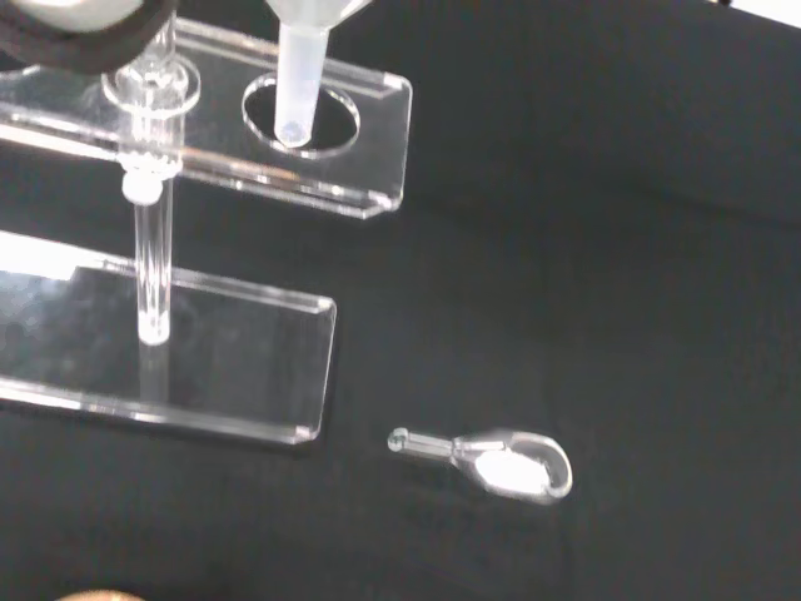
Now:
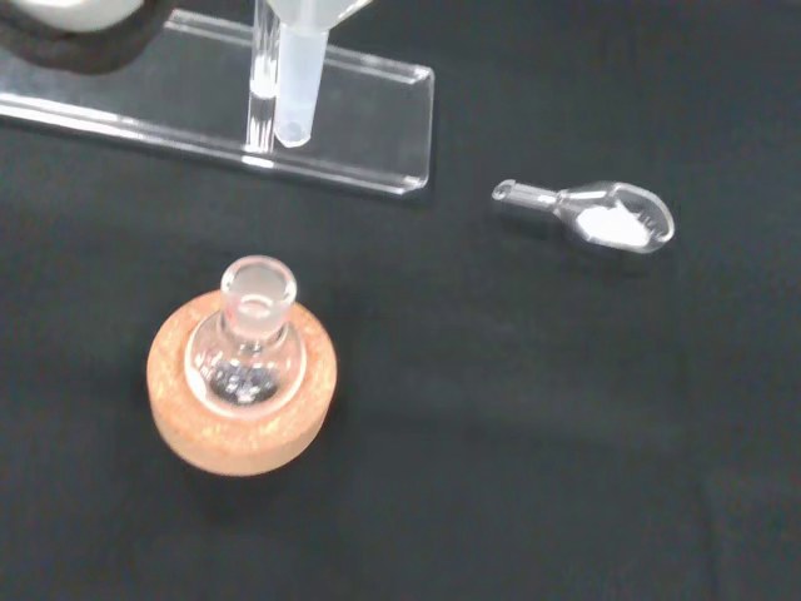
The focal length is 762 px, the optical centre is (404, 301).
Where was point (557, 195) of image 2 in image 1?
[453, 444]
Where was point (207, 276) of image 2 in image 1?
[77, 562]
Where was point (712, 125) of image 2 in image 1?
[616, 345]
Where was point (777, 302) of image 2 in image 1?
[678, 547]
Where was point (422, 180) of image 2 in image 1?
[314, 431]
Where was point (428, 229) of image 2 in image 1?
[319, 484]
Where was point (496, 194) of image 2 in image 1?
[391, 444]
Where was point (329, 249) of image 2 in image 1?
[210, 517]
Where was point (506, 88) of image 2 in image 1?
[410, 314]
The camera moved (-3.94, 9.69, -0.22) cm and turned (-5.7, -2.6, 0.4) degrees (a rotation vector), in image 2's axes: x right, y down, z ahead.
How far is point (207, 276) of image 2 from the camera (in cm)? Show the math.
Match in image 1: (77, 562)
Lens distortion: small
Corrected for the turn = (77, 562) rotated by (5.7, 2.6, -0.4) degrees = (127, 478)
Disparity in y = 478 - 276 = 202 px
Pixels from centre = 478 - 301 = 177 px
Depth = (focal length × move down - pixels from centre × move ahead) / disparity = (762 × 9.69 - 177 × (-0.22)) / 202 = (7383.78 - (-38.94)) / 202 = 7422.72 / 202 = 36.7 cm
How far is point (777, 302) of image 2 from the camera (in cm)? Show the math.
Match in image 1: (678, 547)
Lens distortion: small
Corrected for the turn = (678, 547) rotated by (5.7, 2.6, -0.4) degrees = (711, 467)
Disparity in y = 467 - 302 = 165 px
Pixels from centre = 467 - 301 = 166 px
Depth = (focal length × move down - pixels from centre × move ahead) / disparity = (762 × 9.69 - 166 × (-0.22)) / 165 = (7383.78 - (-36.52)) / 165 = 7420.3 / 165 = 45.0 cm
